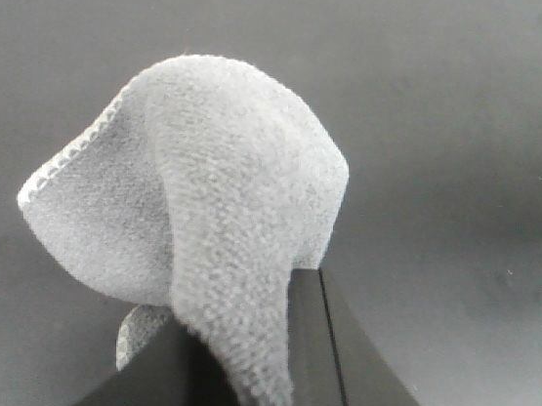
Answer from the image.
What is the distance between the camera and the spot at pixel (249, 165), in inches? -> roughly 4 in
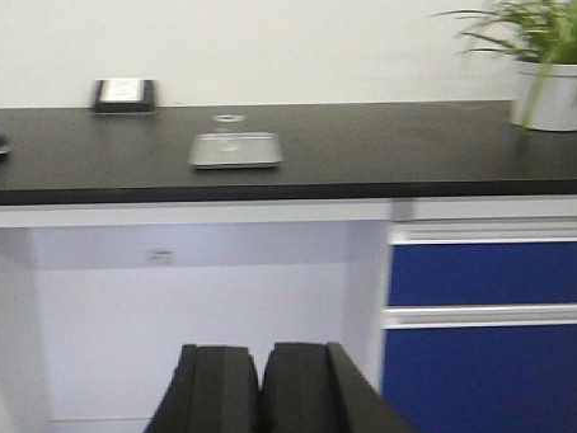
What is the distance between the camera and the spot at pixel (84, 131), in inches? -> roughly 52 in
